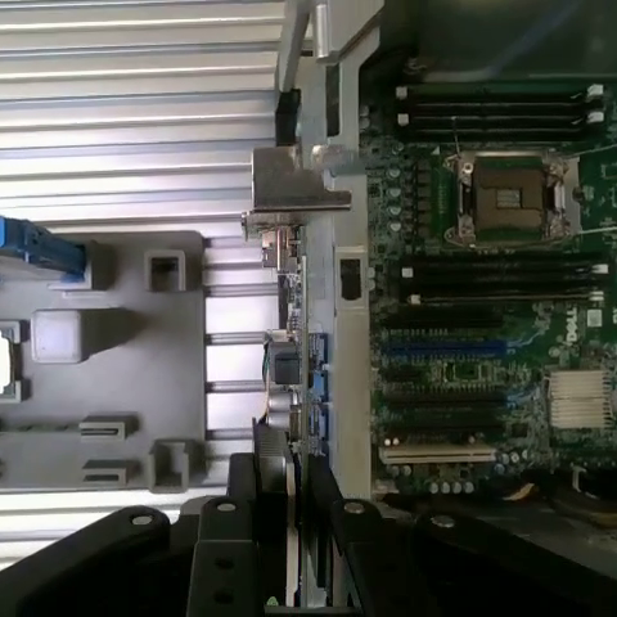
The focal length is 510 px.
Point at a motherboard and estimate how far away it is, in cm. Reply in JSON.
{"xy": [512, 192], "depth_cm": 38.9}
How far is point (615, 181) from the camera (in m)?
0.390
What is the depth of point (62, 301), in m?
0.409
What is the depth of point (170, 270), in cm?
39.0
